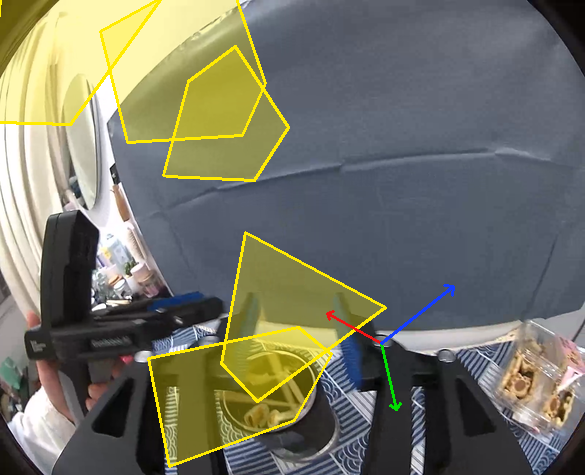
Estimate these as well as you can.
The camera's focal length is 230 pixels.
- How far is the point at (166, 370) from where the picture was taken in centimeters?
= 6.4
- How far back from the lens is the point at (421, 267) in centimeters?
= 28.7
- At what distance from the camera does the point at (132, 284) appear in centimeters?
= 59.1
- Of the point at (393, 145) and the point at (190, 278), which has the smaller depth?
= point at (393, 145)
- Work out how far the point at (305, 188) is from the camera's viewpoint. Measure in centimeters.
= 29.9
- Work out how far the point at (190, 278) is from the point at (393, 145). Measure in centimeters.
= 52.9
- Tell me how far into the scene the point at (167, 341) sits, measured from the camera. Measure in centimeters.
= 48.3
